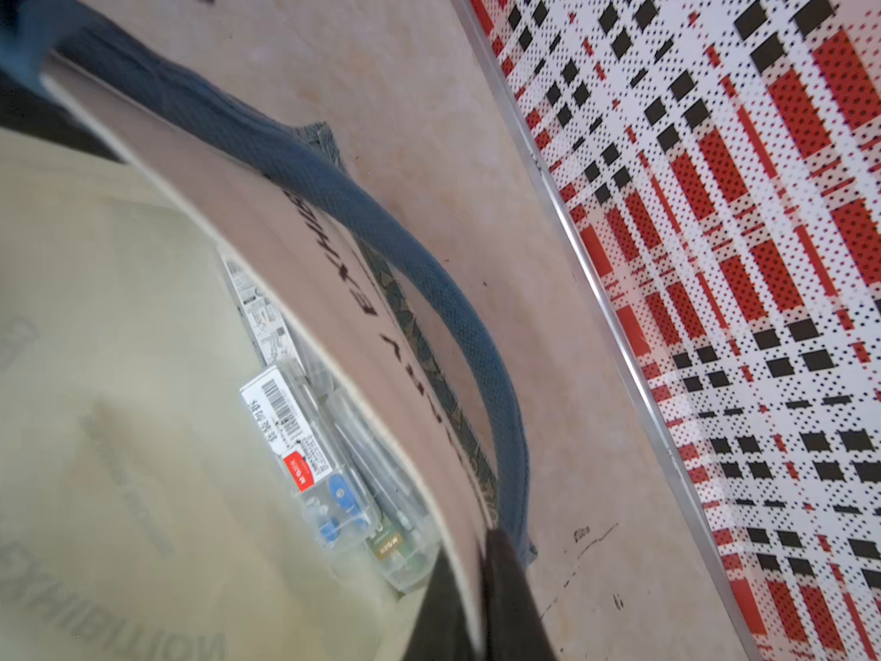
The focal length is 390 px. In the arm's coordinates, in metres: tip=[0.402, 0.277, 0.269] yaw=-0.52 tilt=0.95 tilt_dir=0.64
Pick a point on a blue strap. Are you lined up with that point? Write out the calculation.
Blue strap: at (14, 30)
Going straight down, the gripper lands at: (318, 532)
Offset right in the image: about -0.104 m
Offset up in the image: about 0.089 m
Image right, in the arm's axes = (cos(yaw), sin(yaw)) = (cos(-0.52), sin(-0.52)) = (0.868, -0.497)
Image up, in the arm's axes = (-sin(yaw), cos(yaw)) = (0.497, 0.868)
Move = offset right * image right + offset up * image up = -0.104 * (0.868, -0.497) + 0.089 * (0.497, 0.868) = (-0.046, 0.129) m
Goal = tip + move = (0.402, 0.277) + (-0.046, 0.129) = (0.356, 0.406) m
Distance to move = sqrt((-0.046)^2 + 0.129^2) = 0.137 m
Lined up (within 0.02 m)? 0.137 >= 0.02, so no
